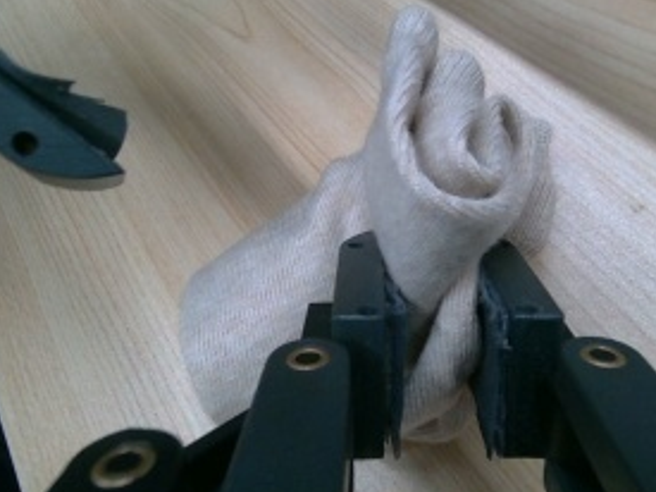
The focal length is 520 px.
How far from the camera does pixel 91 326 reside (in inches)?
6.03

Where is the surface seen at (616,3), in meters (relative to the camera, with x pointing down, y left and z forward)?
(-0.070, -0.083, 0.141)

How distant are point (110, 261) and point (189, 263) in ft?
0.09

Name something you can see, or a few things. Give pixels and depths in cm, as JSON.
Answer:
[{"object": "sock", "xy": [444, 168], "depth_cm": 7.0}]

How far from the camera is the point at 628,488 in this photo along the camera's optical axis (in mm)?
43

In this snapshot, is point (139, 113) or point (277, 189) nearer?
point (277, 189)

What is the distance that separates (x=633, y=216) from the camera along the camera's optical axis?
0.11 m

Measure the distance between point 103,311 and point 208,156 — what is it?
0.181 ft

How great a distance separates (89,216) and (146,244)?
0.090ft

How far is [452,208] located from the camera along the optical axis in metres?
0.07

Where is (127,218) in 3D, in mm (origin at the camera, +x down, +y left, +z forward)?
(-9, 61, 167)

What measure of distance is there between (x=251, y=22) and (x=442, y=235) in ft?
0.50

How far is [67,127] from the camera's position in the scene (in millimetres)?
74

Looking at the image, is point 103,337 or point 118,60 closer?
point 103,337

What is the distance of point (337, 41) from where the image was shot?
0.17 meters

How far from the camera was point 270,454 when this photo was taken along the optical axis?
1.89 inches

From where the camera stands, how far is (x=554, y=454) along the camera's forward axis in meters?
0.06
